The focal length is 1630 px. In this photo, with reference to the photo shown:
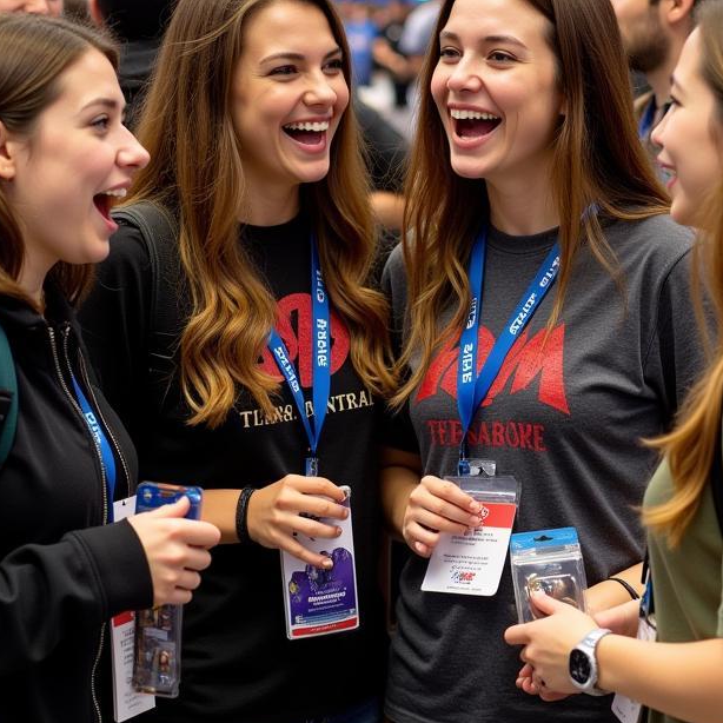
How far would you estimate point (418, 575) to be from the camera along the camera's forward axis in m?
2.16

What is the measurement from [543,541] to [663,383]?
0.81 feet

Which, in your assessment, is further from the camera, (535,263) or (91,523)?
(535,263)

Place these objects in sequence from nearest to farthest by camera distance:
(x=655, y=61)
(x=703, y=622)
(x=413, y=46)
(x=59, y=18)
(x=703, y=622)
(x=59, y=18)
(x=655, y=61)
(x=413, y=46)

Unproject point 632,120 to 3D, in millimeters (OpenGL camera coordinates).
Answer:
(364, 323, -2160)

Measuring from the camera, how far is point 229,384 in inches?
82.8

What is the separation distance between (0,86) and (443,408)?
69cm

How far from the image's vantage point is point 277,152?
2216 mm

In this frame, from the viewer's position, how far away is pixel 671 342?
201cm

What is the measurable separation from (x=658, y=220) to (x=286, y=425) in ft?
1.84

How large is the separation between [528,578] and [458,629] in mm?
130

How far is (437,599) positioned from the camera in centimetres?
210

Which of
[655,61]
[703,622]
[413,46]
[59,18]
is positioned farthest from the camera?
[413,46]

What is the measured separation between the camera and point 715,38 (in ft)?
5.15

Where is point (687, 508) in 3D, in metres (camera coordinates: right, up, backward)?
(0.31, -0.14, -1.53)

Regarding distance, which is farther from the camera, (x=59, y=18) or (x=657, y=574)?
(x=59, y=18)

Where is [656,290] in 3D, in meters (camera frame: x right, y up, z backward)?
(0.37, 0.09, -2.03)

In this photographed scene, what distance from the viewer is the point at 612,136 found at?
2144 mm

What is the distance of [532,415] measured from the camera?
202cm

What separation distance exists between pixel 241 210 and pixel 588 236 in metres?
0.49

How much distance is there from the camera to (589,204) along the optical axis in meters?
2.12

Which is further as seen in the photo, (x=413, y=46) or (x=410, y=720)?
(x=413, y=46)

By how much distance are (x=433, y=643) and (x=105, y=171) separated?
0.73 meters
